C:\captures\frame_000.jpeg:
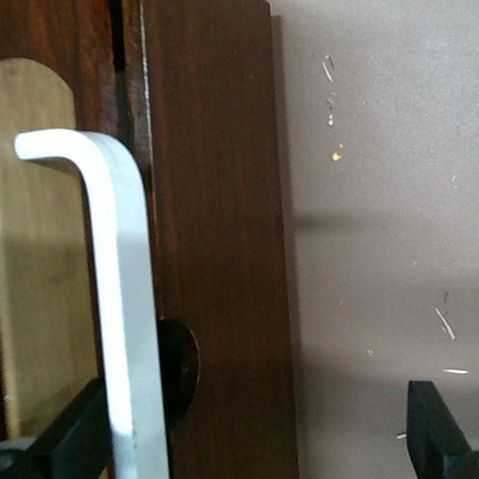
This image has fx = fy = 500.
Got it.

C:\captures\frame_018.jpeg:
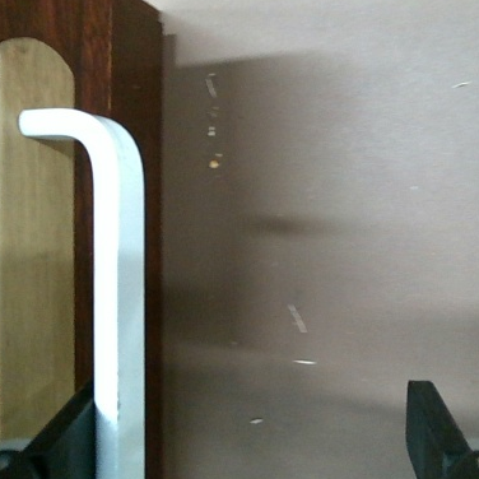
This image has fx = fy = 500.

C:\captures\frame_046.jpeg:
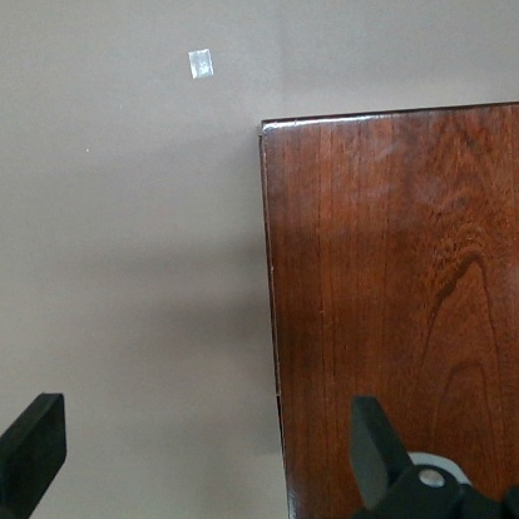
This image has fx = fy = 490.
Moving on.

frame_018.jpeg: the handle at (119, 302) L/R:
left
